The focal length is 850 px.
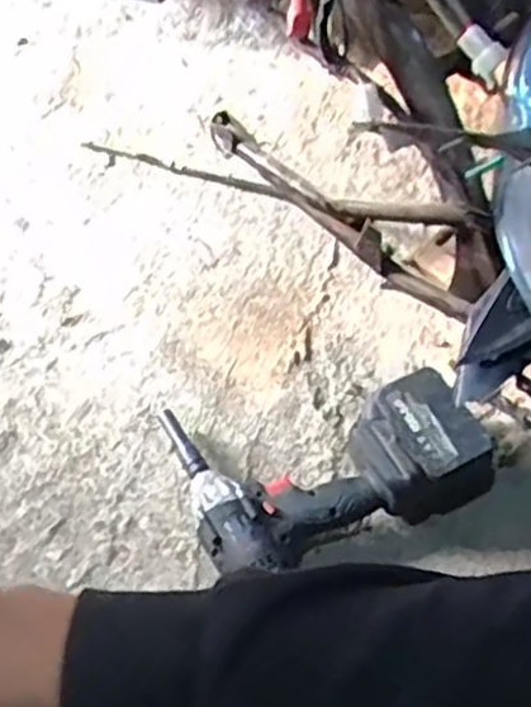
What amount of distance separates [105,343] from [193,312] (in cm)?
10.1

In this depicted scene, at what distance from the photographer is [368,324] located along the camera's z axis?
3.048ft

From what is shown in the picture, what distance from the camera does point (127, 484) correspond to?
0.82 m

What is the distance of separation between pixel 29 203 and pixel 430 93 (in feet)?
1.68

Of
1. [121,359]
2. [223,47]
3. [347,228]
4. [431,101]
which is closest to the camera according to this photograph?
[431,101]

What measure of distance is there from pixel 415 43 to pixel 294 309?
1.083ft

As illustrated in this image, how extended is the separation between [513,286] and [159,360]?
1.202 ft

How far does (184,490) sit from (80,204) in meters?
0.40

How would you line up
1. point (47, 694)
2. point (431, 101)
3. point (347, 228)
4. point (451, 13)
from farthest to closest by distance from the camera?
point (347, 228) > point (431, 101) > point (451, 13) > point (47, 694)

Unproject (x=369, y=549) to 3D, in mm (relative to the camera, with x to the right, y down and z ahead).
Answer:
(95, 179, 772)

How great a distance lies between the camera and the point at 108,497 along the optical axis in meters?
0.81

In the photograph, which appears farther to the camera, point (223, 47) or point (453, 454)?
point (223, 47)

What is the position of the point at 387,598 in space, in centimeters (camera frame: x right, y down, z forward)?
(4.3, 8.6, 29.6)

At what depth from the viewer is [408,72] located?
70.0 centimetres

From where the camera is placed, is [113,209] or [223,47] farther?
[223,47]

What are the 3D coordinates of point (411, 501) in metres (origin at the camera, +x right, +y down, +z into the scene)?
(0.129, 0.131, 0.753)

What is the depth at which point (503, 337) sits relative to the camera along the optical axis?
0.74 m

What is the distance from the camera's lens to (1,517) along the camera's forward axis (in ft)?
2.65

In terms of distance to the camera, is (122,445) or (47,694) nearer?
(47,694)

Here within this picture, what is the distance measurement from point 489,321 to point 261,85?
51.5cm

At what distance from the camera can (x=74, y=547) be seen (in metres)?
0.79

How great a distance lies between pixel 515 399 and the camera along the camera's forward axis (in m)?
0.86

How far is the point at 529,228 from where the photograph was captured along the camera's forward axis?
0.70 metres
